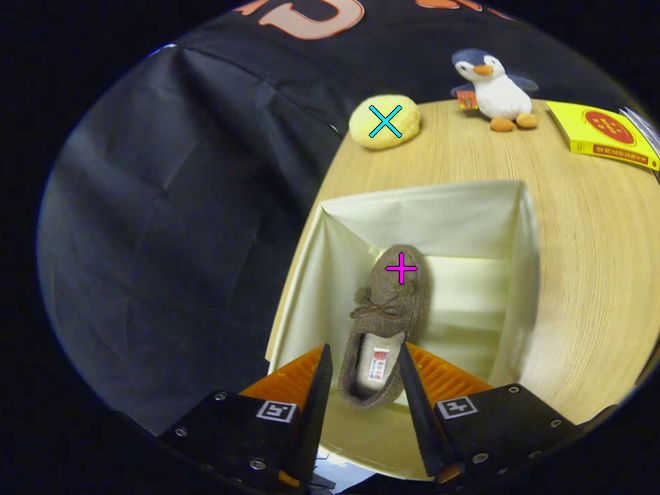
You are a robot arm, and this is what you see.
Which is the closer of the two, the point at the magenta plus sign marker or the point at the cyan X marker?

The point at the magenta plus sign marker.

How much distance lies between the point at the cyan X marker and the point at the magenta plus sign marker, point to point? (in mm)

347 mm.

